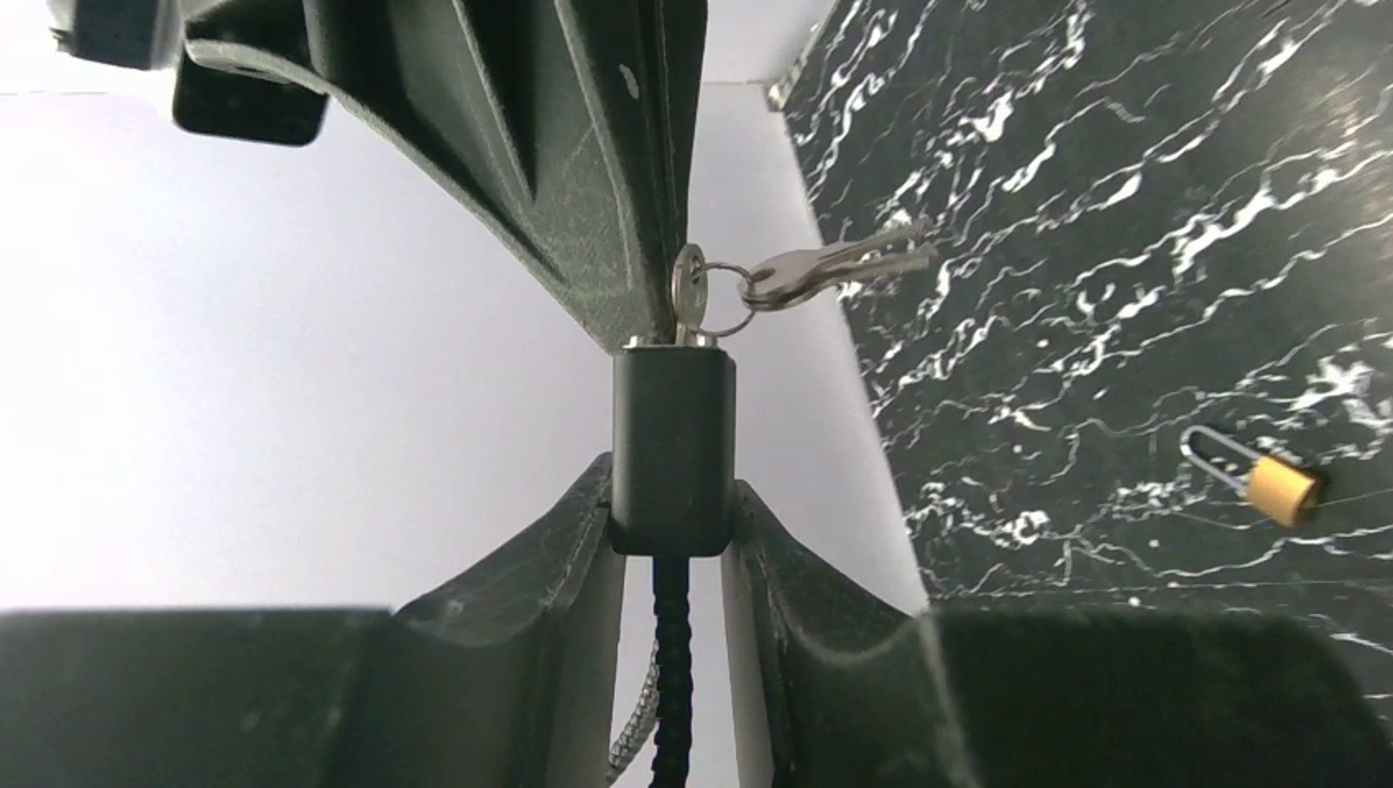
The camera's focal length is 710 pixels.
Estimate how far from the lens the black lock is. In m, please. Digits only.
=> 0.103
I need the length of the black lock. In m, please. Digits only.
=> 0.030
open gripper how much for the black lock? In m, please. Digits only.
=> 0.017
Estimate the distance that separates the black lock located at 674,378 and the small brass padlock located at 1278,491. In m, please. Digits only.
=> 0.414
How far does the camera sit from the small brass padlock? In m, please. Digits only.
=> 0.368
